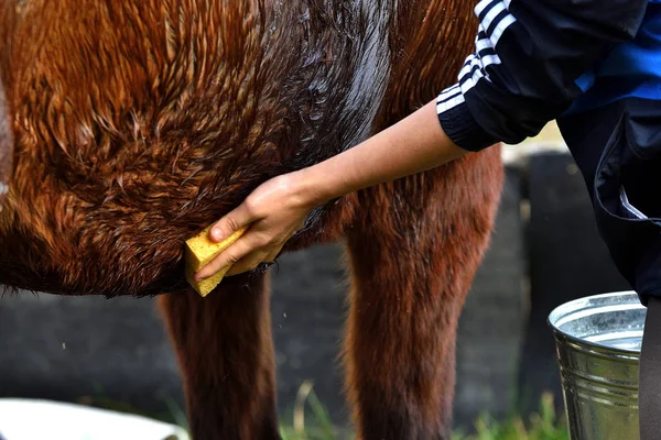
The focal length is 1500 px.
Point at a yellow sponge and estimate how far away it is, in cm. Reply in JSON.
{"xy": [205, 256], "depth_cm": 170.4}
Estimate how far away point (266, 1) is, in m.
1.630
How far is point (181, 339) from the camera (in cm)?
243.7
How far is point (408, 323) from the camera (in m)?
2.199
